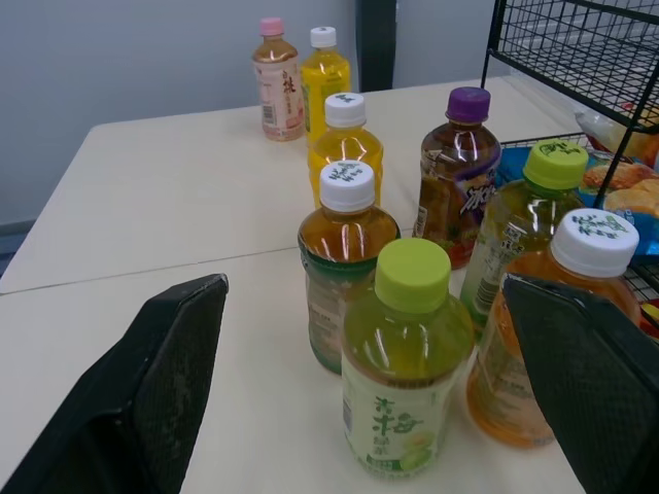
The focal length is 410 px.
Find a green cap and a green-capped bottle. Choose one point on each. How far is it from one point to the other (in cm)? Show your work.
Green cap: pixel (413, 272), depth ≈ 16.9 cm
Green-capped bottle: pixel (408, 334), depth ≈ 17.8 cm
Offset in the image plane ≈ 2.8 cm
Depth offset = 17.8 - 16.9 = 0.9 cm
Distance = √(offset in the image plane² + depth offset²) = √(2.8² + 0.9²) = 2.9 cm
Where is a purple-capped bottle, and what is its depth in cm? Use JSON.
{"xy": [460, 151], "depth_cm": 30.5}
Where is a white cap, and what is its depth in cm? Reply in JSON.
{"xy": [593, 244], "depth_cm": 16.8}
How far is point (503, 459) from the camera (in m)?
0.248
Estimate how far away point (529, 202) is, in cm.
23.6
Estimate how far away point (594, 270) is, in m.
0.171
